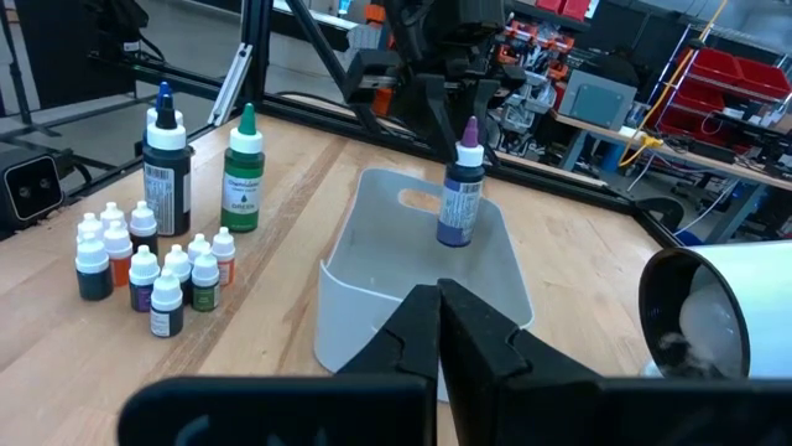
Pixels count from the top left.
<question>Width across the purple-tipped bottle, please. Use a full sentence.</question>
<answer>In reality, the purple-tipped bottle is 0.031 metres wide.</answer>
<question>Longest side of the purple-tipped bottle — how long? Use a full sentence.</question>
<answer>Based on the photo, the length of the purple-tipped bottle is estimated at 0.115 metres.</answer>
